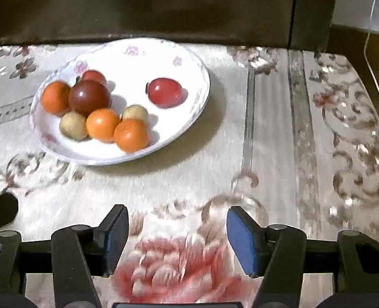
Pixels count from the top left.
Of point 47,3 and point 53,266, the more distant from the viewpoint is point 47,3.
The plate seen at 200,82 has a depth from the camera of three hundred twelve millimetres.
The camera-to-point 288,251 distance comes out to eighty-three millimetres.
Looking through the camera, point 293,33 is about three hundred fifty-seven millimetres away.
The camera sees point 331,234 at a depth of two hundred twenty-nine millimetres.
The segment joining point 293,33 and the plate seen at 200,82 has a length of one hundred forty-two millimetres.
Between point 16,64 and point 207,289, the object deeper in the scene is point 16,64.
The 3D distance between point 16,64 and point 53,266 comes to four hundred twenty-two millimetres.
